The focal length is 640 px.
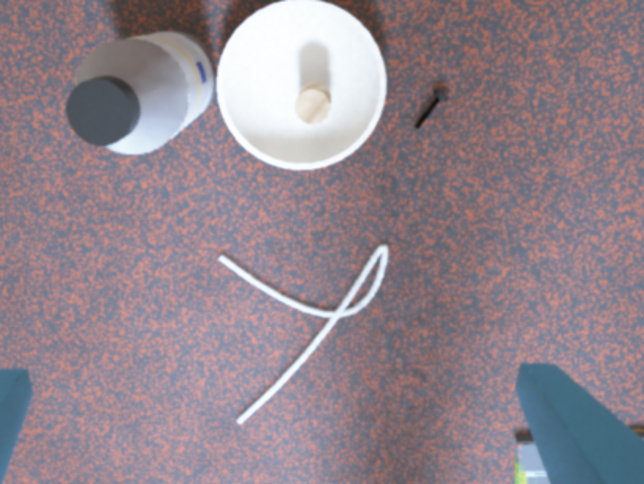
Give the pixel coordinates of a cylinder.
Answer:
(313,102)

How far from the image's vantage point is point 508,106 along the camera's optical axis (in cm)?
39.9

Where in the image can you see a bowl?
(289, 63)

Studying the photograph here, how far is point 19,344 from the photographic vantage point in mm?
473

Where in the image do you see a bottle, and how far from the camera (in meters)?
(142, 91), 0.287 meters

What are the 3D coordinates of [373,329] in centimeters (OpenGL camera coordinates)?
(3.5, -6.1, -45.8)

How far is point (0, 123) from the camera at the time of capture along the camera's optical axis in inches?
16.19

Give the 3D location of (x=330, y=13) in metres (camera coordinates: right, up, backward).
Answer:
(0.005, 0.130, -0.358)

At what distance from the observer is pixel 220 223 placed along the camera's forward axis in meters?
0.433

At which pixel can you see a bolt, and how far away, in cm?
[432, 106], 39.4 cm

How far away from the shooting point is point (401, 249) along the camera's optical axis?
0.436 metres

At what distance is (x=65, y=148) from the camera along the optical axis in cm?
41.6

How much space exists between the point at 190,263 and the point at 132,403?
0.129 meters

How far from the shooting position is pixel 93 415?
494 mm

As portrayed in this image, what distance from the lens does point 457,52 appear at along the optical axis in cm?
38.8
